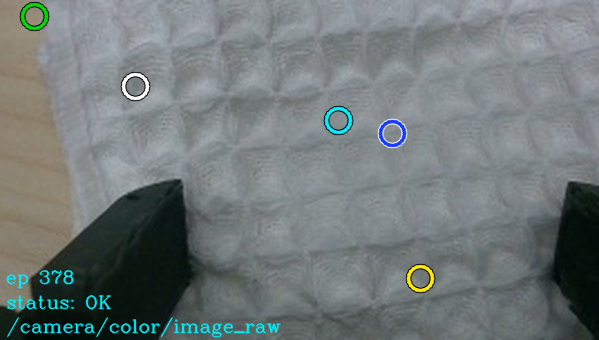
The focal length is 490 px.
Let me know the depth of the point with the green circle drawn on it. 5.1 inches.
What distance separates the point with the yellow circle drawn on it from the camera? 4.0 inches.
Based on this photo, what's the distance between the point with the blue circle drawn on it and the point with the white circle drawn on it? 2.4 inches.
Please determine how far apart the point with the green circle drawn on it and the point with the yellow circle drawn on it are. 4.5 inches.
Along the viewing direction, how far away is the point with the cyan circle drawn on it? 4.4 inches.
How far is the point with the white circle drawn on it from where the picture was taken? 4.6 inches.
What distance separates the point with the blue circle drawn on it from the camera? 4.3 inches.
